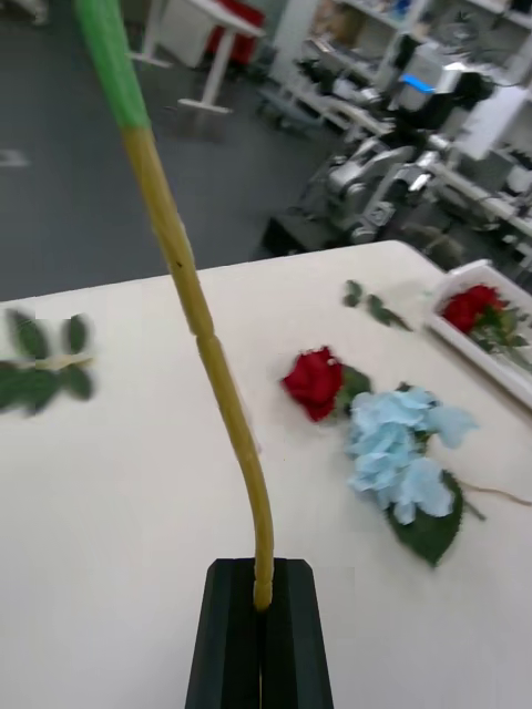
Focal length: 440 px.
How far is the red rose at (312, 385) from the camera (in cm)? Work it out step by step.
True span ~ 7.3 cm
Opposite edges: (296, 400), (340, 362)
Span in the image = sqrt((340 - 296)**2 + (400 - 362)**2) = 58 px
Distance from the camera = focal length * true span / span in the image = 440 * 7.3 / 58 = 55.4 cm
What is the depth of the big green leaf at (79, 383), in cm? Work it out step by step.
True span ~ 4.0 cm
Opposite edges: (64, 368), (91, 396)
Span in the image = sqrt((91 - 64)**2 + (396 - 368)**2) = 39 px
Distance from the camera = focal length * true span / span in the image = 440 * 4.0 / 39 = 45.1 cm
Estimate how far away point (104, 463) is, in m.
0.39
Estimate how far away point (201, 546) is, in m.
0.37
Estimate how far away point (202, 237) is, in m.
2.49
